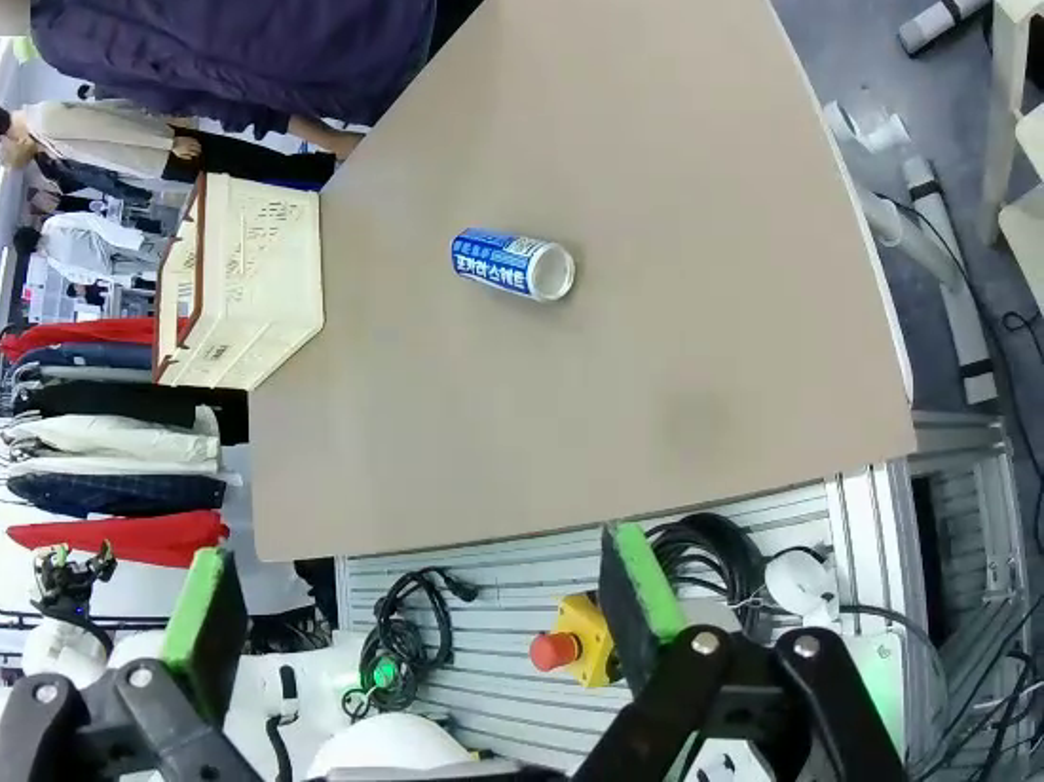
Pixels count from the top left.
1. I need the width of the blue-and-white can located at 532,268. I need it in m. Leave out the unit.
0.047
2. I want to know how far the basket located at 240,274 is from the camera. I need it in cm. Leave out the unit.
100.5
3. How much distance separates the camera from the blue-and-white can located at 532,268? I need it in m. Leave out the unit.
0.565
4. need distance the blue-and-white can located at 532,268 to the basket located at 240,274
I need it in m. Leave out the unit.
0.583
